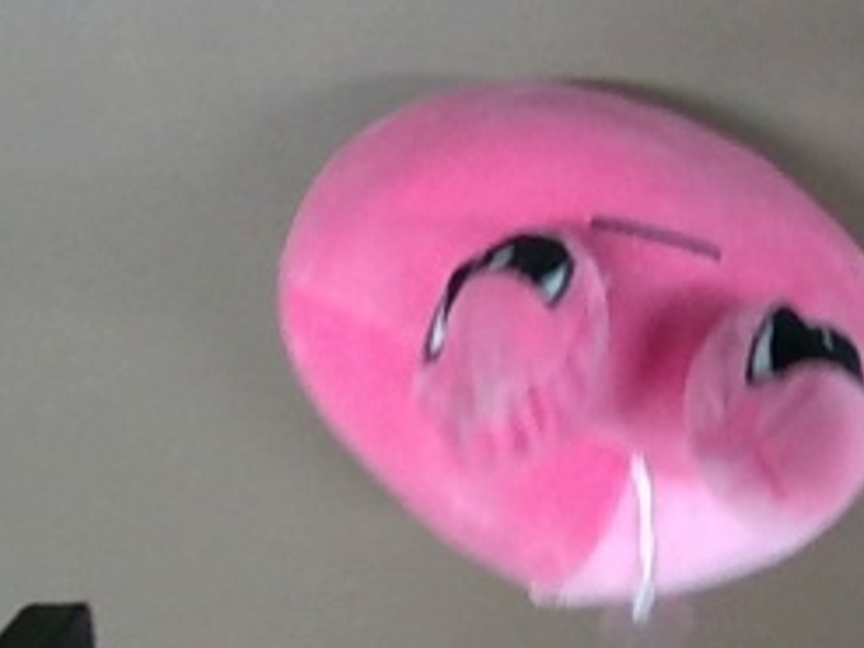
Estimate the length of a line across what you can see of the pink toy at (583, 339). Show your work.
True size ≈ 14.2 cm
Edge pixels: (412, 511), (761, 162)
Apparent size = √((761 - 412)² + (511 - 162)²) = 494 px
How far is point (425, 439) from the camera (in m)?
0.369
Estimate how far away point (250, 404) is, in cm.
49.4
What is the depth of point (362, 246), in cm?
36.9
